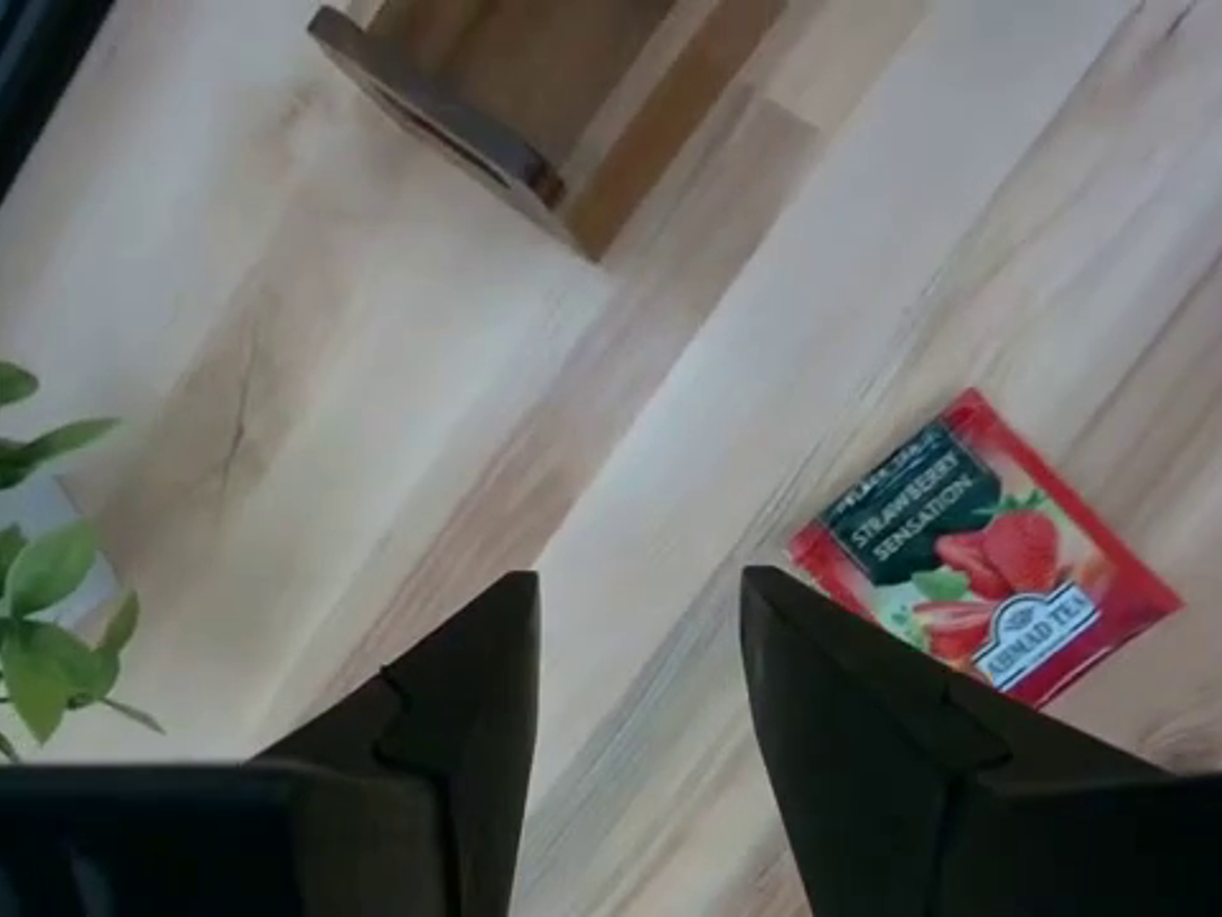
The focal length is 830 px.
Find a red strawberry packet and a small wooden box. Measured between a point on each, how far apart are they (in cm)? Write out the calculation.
Red strawberry packet: pixel (958, 548), depth ≈ 21.8 cm
Small wooden box: pixel (495, 75), depth ≈ 23.9 cm
Offset in the image plane ≈ 18.4 cm
Depth offset = 23.9 − 21.8 = 2.1 cm
Distance = √(offset in the image plane² + depth offset²) = √(18.4² + 2.1²) = 18.5 cm
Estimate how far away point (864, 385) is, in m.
0.23
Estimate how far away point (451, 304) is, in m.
0.25
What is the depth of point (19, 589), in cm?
18.7
